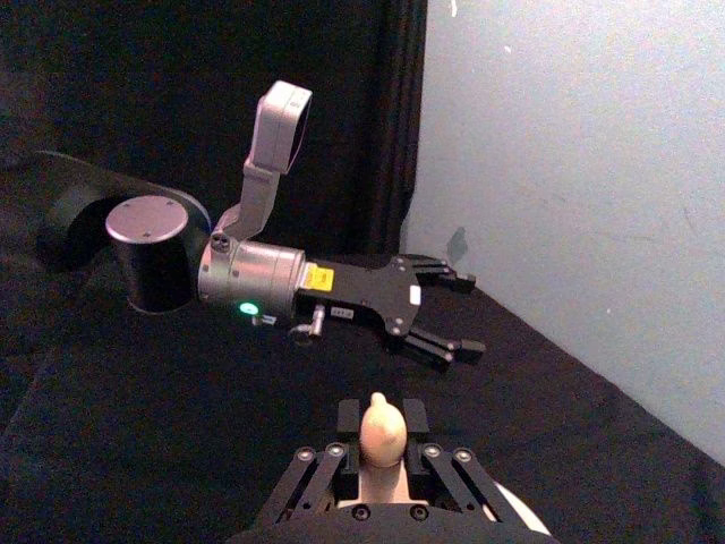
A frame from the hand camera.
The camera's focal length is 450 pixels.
Input: farther from camera: the point at (130, 287) than the point at (240, 175)?
Output: nope
Input: farther from camera: the point at (613, 222) than the point at (70, 479)?
Output: yep
Input: How far from the camera would you say the point at (399, 298) is (meters)? Tell me briefly.
Output: Close to 0.355 m.
